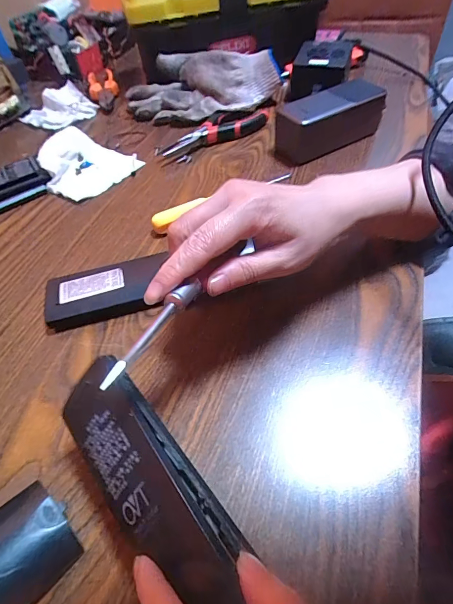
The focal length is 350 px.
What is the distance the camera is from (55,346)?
28.1 cm

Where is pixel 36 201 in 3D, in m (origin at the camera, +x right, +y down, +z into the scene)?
(-0.218, -0.115, 0.401)

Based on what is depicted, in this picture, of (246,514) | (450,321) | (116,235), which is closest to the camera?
(246,514)

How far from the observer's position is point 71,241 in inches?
14.29

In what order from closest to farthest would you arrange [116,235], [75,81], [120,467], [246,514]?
[120,467] → [246,514] → [116,235] → [75,81]

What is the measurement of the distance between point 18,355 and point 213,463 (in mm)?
178

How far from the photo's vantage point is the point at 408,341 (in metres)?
0.263

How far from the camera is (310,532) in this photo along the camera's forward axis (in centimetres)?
19.4

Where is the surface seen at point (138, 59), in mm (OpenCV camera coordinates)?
(-155, -425, 613)

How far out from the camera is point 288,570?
18.3cm

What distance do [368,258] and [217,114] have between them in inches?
12.56

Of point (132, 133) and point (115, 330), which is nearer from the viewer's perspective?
point (115, 330)

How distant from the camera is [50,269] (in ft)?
1.105

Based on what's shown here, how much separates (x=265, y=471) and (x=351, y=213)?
0.573 ft

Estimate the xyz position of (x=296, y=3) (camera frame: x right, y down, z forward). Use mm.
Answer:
(96, -408, 477)

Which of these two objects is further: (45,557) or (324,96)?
(324,96)

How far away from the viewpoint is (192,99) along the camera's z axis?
19.77 inches

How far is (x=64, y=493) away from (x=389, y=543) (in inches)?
7.42

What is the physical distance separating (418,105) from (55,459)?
0.587m

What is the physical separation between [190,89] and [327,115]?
22.6cm

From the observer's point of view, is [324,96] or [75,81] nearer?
[324,96]

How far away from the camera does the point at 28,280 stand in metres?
0.328

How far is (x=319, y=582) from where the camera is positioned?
7.04 inches
